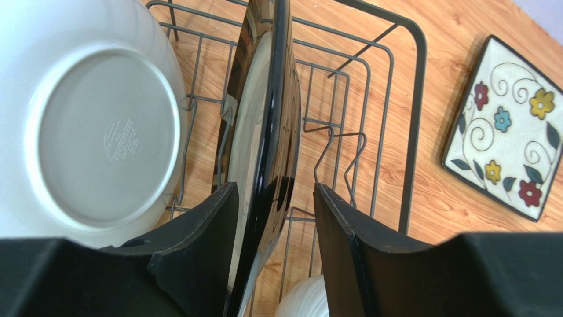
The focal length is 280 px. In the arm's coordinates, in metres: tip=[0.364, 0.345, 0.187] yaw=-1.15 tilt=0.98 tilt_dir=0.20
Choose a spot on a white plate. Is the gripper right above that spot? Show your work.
White plate: pixel (94, 117)
Spot straight below the gripper: (232, 182)
Offset right in the image ~ -0.096 m
Offset up in the image ~ 0.041 m
Image right, in the arm's axes = (cos(yaw), sin(yaw)) = (cos(-1.15), sin(-1.15)) = (0.408, -0.913)
Image up, in the arm's axes = (-sin(yaw), cos(yaw)) = (0.913, 0.408)
Move = offset right * image right + offset up * image up = -0.096 * (0.408, -0.913) + 0.041 * (0.913, 0.408) = (-0.002, 0.104) m
New position = tip + move = (0.364, 0.345) + (-0.002, 0.104) = (0.362, 0.449) m
Length of the move = sqrt((-0.002)**2 + 0.104**2) = 0.104 m
Lined up (within 0.02 m)? 0.104 >= 0.02, so no
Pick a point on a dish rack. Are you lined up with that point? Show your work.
Dish rack: pixel (346, 64)
Spot straight below the gripper: (232, 182)
Offset right in the image ~ 0.123 m
Offset up in the image ~ 0.130 m
Image right, in the arm's axes = (cos(yaw), sin(yaw)) = (cos(-1.15), sin(-1.15)) = (0.408, -0.913)
Image up, in the arm's axes = (-sin(yaw), cos(yaw)) = (0.913, 0.408)
Move = offset right * image right + offset up * image up = 0.123 * (0.408, -0.913) + 0.130 * (0.913, 0.408) = (0.169, -0.059) m
New position = tip + move = (0.364, 0.345) + (0.169, -0.059) = (0.533, 0.286) m
Length of the move = sqrt(0.169**2 + (-0.059)**2) = 0.179 m
Lined up (within 0.02 m)? 0.179 >= 0.02, so no
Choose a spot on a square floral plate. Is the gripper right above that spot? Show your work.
Square floral plate: pixel (503, 151)
Spot straight below the gripper: (232, 182)
Offset right in the image ~ 0.400 m
Offset up in the image ~ 0.039 m
Image right, in the arm's axes = (cos(yaw), sin(yaw)) = (cos(-1.15), sin(-1.15)) = (0.408, -0.913)
Image up, in the arm's axes = (-sin(yaw), cos(yaw)) = (0.913, 0.408)
Move = offset right * image right + offset up * image up = 0.400 * (0.408, -0.913) + 0.039 * (0.913, 0.408) = (0.199, -0.349) m
New position = tip + move = (0.364, 0.345) + (0.199, -0.349) = (0.563, -0.004) m
Length of the move = sqrt(0.199**2 + (-0.349)**2) = 0.402 m
Lined up (within 0.02 m)? 0.402 >= 0.02, so no
